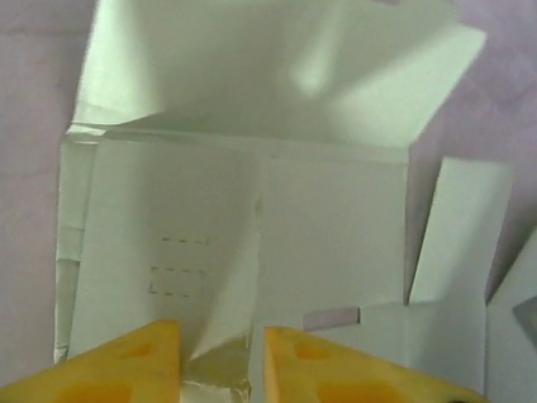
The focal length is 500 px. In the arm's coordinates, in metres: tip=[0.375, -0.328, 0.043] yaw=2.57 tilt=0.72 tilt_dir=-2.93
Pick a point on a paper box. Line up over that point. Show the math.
Paper box: pixel (241, 227)
Going straight down, the gripper lands at: (193, 338)
Error right in the image ≈ 0.012 m
Error up in the image ≈ 0.022 m
Image right, in the arm's axes = (cos(yaw), sin(yaw)) = (cos(2.57), sin(2.57)) = (-0.841, 0.541)
Image up, in the arm's axes = (-sin(yaw), cos(yaw)) = (-0.541, -0.841)
Move = error right × image right + error up × image up = 0.012 × (-0.841, 0.541) + 0.022 × (-0.541, -0.841) = (-0.022, -0.012) m
New position = tip + move = (0.375, -0.328) + (-0.022, -0.012) = (0.353, -0.340) m
Length of the move = √((-0.022)² + (-0.012)²) = 0.025 m
Lined up already (within 0.02 m)? 0.025 ≥ 0.02, so no
